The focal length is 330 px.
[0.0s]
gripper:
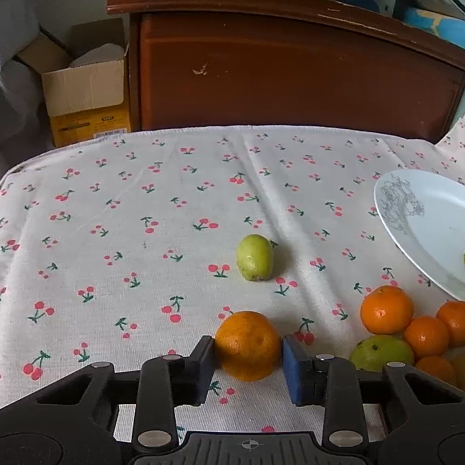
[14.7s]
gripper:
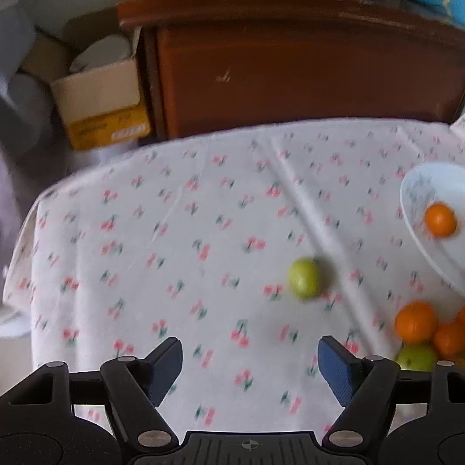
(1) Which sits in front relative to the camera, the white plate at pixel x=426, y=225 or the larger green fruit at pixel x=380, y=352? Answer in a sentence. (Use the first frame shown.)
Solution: Comparing the white plate at pixel x=426, y=225 with the larger green fruit at pixel x=380, y=352, the nearer to the camera is the larger green fruit.
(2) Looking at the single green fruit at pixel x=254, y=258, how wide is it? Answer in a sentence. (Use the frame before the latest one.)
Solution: A grasp on the single green fruit at pixel x=254, y=258 requires a jaw opening of about 2.4 cm.
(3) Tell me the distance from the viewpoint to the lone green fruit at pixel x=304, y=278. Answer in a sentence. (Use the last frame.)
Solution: The range from the camera to the lone green fruit at pixel x=304, y=278 is 23.1 cm.
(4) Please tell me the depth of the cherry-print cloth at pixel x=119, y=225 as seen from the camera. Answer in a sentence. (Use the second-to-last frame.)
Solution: The range from the camera to the cherry-print cloth at pixel x=119, y=225 is 23.1 cm.
